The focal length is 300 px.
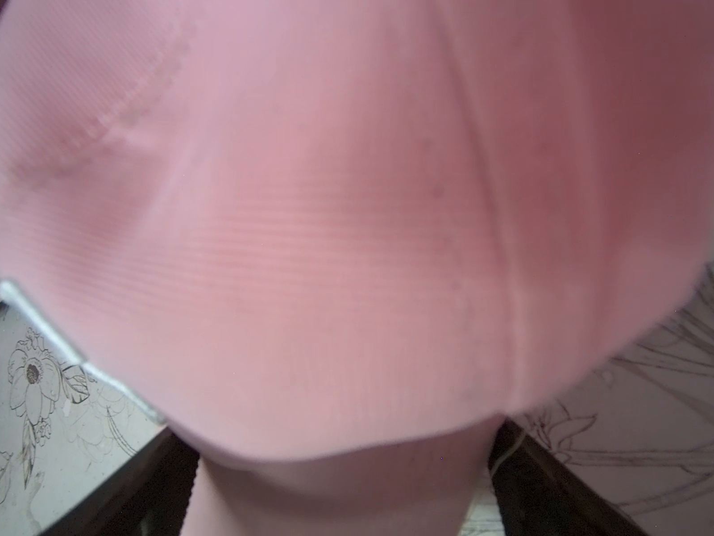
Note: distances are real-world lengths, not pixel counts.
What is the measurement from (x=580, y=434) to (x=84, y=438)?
29.5 centimetres

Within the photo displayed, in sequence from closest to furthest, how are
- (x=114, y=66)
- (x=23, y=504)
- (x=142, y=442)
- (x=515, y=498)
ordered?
(x=114, y=66)
(x=515, y=498)
(x=142, y=442)
(x=23, y=504)

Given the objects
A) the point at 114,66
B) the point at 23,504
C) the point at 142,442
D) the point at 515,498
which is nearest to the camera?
the point at 114,66

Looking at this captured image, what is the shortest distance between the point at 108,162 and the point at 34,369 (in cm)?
32.2

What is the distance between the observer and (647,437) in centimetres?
9.8

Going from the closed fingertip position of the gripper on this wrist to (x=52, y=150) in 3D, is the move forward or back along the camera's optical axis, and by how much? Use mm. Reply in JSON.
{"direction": "back", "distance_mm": 46}

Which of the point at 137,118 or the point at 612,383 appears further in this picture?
the point at 612,383

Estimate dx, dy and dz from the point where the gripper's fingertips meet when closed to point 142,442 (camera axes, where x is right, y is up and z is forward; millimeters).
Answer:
(-130, -53, 87)

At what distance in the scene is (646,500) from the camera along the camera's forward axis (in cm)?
9.7

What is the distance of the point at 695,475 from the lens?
94mm

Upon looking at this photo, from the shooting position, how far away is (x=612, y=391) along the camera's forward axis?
4.04 inches

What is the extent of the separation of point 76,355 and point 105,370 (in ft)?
0.03

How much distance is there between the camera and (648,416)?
0.10m

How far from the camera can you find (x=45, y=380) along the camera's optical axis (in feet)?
0.78

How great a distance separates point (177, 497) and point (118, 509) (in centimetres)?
2.5

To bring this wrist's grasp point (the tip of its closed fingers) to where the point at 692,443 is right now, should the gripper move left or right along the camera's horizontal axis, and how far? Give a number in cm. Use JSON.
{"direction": "right", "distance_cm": 10.3}

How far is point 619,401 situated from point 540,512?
0.05 metres

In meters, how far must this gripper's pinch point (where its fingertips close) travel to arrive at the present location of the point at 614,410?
0.09

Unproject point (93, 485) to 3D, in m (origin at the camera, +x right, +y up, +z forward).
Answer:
(-0.179, -0.138, 0.196)

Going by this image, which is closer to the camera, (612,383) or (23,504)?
(612,383)

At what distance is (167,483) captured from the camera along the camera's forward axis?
0.256 feet

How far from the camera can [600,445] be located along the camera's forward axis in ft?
0.33

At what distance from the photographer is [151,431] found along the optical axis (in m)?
0.18

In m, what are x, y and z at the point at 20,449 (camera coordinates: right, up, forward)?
(-0.283, -0.143, 0.238)

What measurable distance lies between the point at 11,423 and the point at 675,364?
44.1cm

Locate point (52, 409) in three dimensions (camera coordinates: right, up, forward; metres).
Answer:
(-0.243, -0.106, 0.227)
